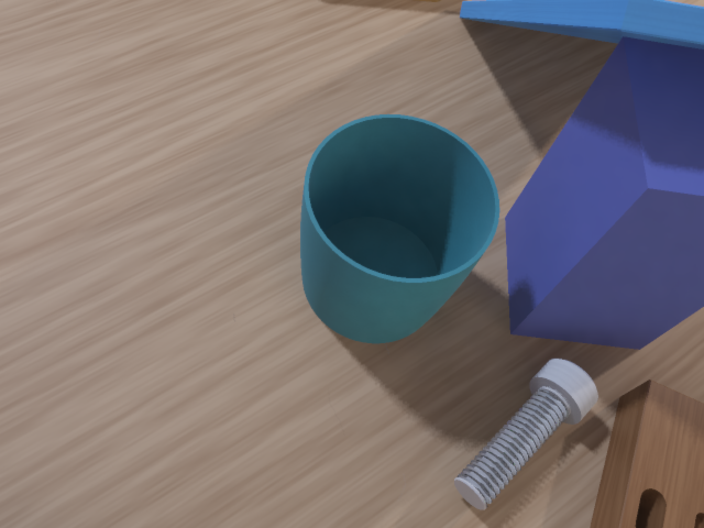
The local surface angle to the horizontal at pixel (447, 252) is 84°.
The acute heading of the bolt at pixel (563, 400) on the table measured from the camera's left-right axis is 44°.
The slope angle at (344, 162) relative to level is 88°.
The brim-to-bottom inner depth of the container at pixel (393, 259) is 6.7 cm.
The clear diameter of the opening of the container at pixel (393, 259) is 6.8 cm.
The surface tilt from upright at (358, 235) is 90°.
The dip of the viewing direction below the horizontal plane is 62°.
